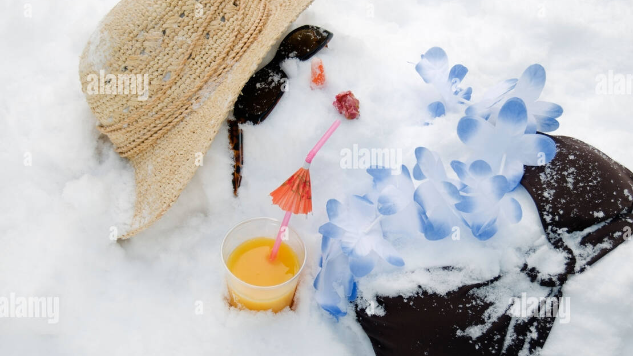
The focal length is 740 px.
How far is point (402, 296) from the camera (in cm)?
62.7
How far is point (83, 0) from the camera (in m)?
0.862
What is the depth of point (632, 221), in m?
0.632
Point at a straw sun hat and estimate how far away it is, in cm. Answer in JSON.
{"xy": [188, 60], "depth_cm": 66.4}
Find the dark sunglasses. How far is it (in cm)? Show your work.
Position in the image: (269, 87)
Edges: (232, 190), (309, 26)
Apparent span = √((309 − 232)² + (190 − 26)²) = 181 px
True span ≈ 16.7 cm
Distance = focal length × true span ÷ apparent span = 740 × 16.7 ÷ 181 = 68.3 cm
